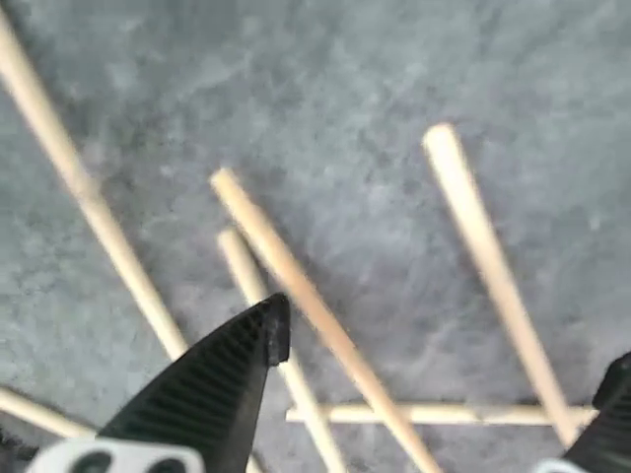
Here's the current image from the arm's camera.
Along the camera's viewing axis, point x=271, y=370 is 14.5 centimeters out.
The direct distance between point x=91, y=203 and point x=421, y=46 works out to 8.8 centimeters.
Of point x=478, y=107 and point x=241, y=290, the lower depth value goes to point x=478, y=107.
In the depth comparison of point x=407, y=114 and point x=91, y=203, the closer one is point x=407, y=114.
The camera sees point x=417, y=181 at a depth of 10.3 centimeters.
